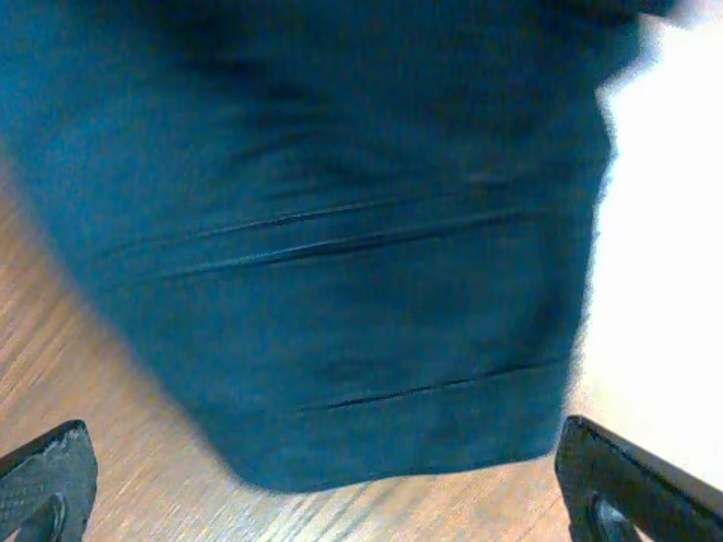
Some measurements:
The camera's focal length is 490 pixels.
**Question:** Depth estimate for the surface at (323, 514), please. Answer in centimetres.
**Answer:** 23.6 cm

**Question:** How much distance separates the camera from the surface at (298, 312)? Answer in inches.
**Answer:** 7.1 in

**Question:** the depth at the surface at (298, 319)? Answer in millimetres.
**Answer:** 181 mm

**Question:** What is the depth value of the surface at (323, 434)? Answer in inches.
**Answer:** 7.3 in

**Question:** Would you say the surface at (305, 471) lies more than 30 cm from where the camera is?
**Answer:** no

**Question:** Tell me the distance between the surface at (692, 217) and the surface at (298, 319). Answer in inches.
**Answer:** 7.9 in

